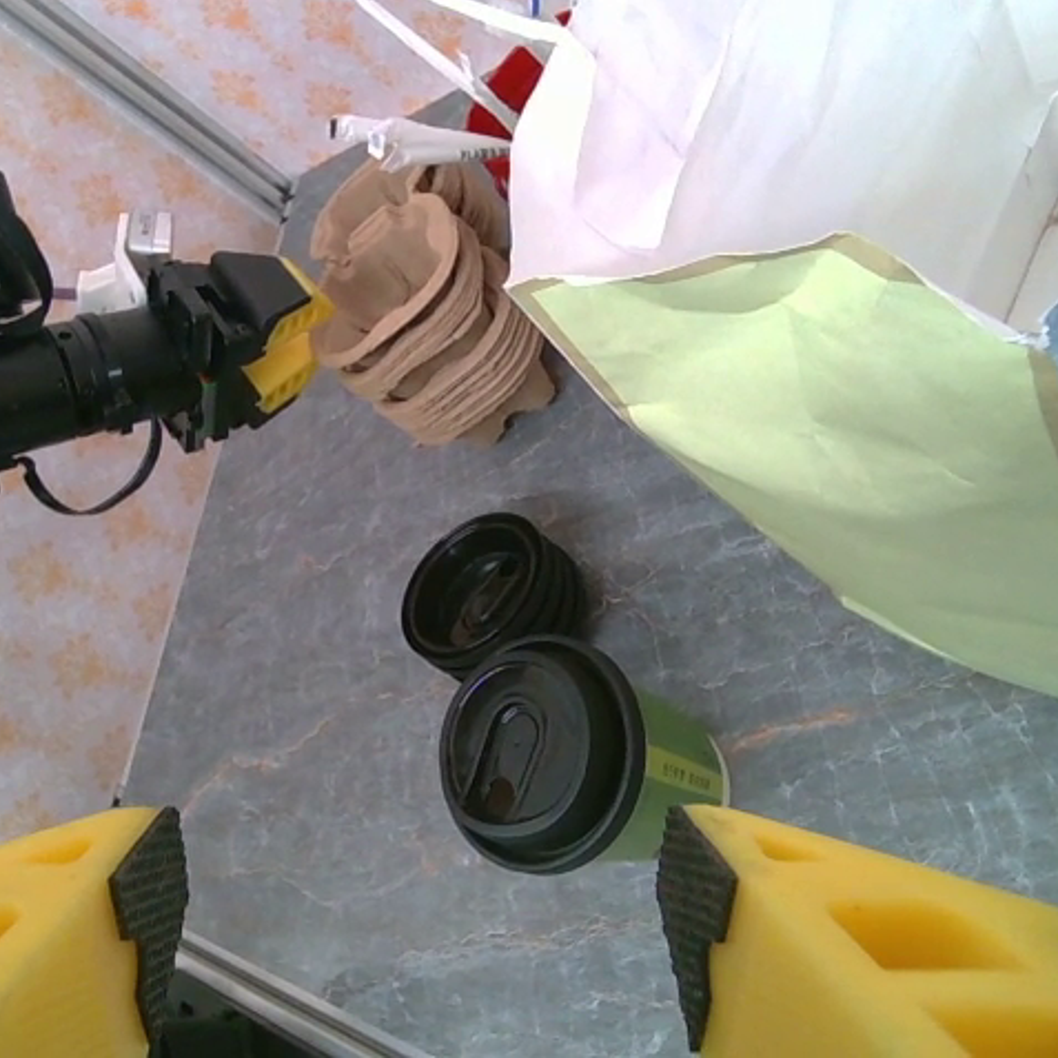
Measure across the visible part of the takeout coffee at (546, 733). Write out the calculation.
Physical size ≈ 9.7 cm
Opposite edges: (488, 657), (642, 860)
Size in pixels = √((642 - 488)² + (860 - 657)²) = 255 px
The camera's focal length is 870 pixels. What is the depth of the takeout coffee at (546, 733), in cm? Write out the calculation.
Depth = focal length × physical size / size in pixels = 870 × 9.7 / 255 = 33.1 cm
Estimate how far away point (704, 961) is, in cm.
8.2
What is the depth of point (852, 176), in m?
0.278
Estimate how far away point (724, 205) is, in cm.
24.4
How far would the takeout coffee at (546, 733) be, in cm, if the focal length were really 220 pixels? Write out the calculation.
Depth = focal length × physical size / size in pixels = 220 × 9.7 / 255 = 8.4 cm
